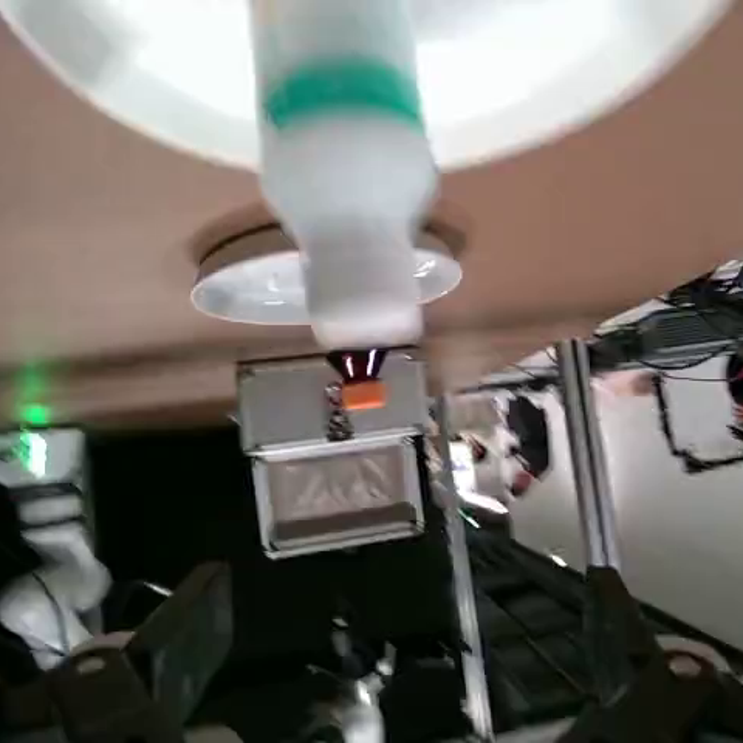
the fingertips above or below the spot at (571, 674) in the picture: above
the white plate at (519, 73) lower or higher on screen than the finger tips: higher
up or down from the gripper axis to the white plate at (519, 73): up
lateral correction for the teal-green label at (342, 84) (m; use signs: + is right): -0.016
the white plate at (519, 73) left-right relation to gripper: right
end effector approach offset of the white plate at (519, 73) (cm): 6.9
